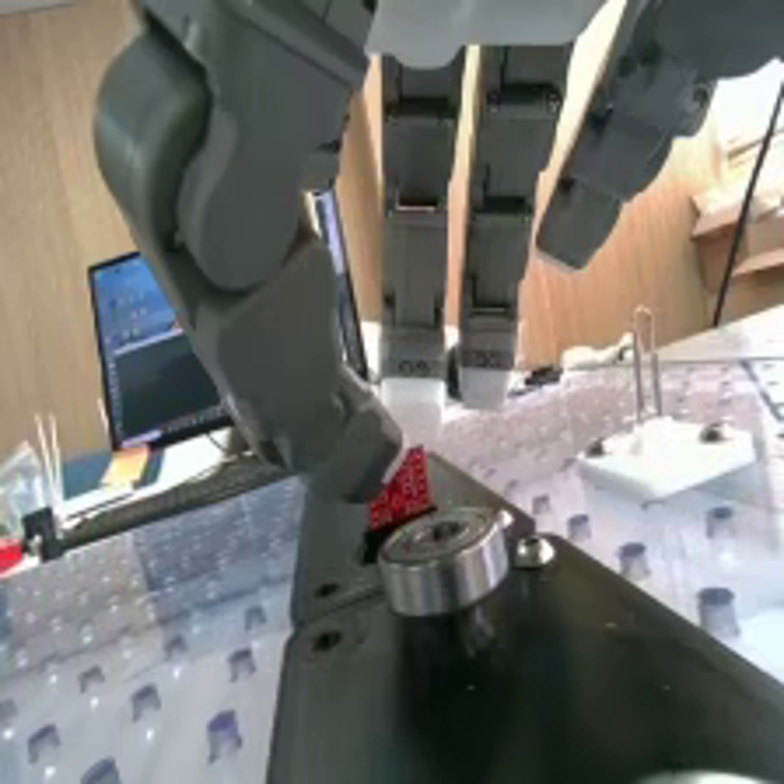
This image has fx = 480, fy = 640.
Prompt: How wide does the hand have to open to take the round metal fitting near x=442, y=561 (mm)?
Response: 22

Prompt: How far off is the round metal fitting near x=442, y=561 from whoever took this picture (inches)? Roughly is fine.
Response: 3

